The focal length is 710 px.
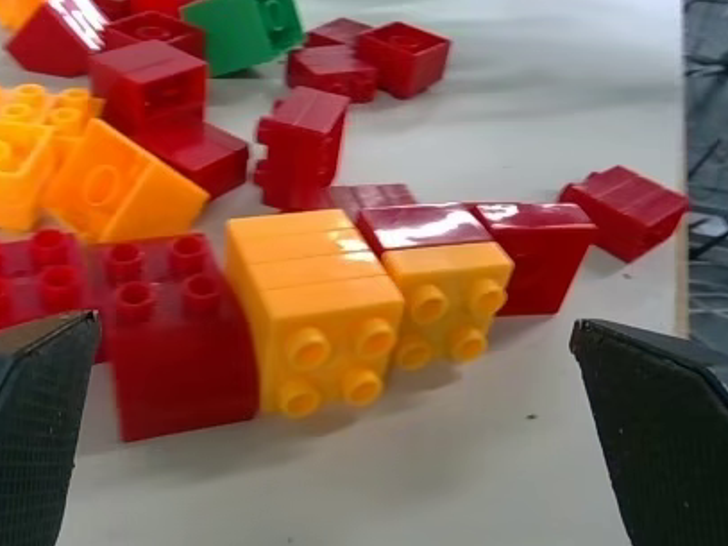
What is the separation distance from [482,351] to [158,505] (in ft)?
0.290

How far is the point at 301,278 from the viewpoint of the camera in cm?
15.4

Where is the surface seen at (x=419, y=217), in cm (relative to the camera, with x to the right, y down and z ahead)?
(1.4, -1.4, 18.3)

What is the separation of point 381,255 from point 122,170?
0.077 meters

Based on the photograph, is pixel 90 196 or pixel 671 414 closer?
pixel 671 414

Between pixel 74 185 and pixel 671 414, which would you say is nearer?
pixel 671 414

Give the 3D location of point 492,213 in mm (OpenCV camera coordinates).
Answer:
(34, -16, 192)

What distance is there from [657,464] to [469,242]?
0.318 ft

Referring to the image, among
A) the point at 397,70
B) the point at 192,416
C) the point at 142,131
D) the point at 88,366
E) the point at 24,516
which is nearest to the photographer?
the point at 24,516

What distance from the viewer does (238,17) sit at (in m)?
0.283

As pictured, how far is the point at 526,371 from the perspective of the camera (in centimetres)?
19.1

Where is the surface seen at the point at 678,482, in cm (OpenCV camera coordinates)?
(3.5, 2.3, 8.1)

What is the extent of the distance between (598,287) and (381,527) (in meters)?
0.116

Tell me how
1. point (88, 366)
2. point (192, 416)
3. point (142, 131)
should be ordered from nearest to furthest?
point (88, 366)
point (192, 416)
point (142, 131)

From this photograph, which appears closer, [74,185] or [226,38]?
[74,185]

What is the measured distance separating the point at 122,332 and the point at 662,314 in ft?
0.522

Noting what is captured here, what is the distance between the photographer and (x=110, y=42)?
269mm

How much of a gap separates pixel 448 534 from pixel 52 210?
13.9 centimetres

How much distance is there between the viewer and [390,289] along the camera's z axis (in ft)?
0.513

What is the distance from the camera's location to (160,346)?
0.146 metres

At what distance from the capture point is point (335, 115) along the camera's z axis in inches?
8.91

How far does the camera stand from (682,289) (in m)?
0.233

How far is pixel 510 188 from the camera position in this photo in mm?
265
